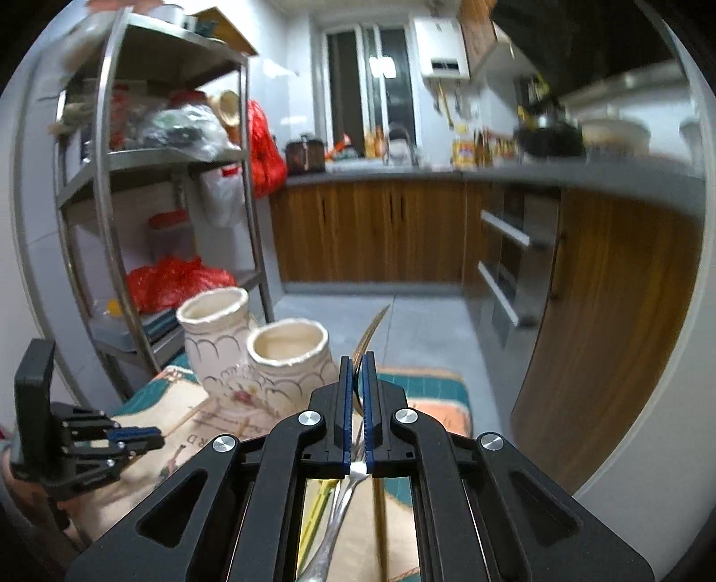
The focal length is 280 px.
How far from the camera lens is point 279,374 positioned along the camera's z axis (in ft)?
0.746

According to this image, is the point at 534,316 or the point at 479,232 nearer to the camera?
the point at 534,316

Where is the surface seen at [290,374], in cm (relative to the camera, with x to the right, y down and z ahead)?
(-6.0, 6.8, 22.8)

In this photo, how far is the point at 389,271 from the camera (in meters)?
1.684

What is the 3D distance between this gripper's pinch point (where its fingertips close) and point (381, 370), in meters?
0.232

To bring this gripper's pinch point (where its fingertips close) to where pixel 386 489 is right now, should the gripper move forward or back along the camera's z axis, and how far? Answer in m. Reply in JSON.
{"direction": "forward", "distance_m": 0.066}

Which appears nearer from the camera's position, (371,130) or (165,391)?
(165,391)

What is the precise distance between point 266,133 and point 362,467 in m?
1.570

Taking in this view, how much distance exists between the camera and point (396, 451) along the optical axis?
0.228 ft

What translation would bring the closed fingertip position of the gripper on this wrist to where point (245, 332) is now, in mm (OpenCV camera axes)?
(-114, 0, 127)

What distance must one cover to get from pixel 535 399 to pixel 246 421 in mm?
614

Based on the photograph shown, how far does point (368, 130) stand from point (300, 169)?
2.532 ft

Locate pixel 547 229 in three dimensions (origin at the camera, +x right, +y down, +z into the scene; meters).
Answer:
(0.421, -0.147, 0.496)

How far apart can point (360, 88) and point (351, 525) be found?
2.487 m

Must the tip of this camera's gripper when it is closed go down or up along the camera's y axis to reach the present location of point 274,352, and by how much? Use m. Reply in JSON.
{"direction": "down", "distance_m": 0.024}

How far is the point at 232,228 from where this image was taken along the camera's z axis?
1.270 m

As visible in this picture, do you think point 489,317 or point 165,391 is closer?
point 165,391

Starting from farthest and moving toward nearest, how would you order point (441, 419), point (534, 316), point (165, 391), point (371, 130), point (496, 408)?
point (371, 130) > point (496, 408) > point (534, 316) > point (165, 391) > point (441, 419)

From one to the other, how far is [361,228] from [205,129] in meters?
1.154

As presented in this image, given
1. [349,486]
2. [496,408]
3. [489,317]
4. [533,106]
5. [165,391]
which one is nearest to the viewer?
[349,486]

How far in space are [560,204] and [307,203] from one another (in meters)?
1.426

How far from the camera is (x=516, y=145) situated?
1.364 m

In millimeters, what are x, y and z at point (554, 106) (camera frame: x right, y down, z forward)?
(1056, -1020, 930)

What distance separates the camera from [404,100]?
178.5 centimetres

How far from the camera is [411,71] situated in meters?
1.642

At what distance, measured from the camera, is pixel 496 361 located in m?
0.888

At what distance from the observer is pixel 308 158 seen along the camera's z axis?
1.593 m
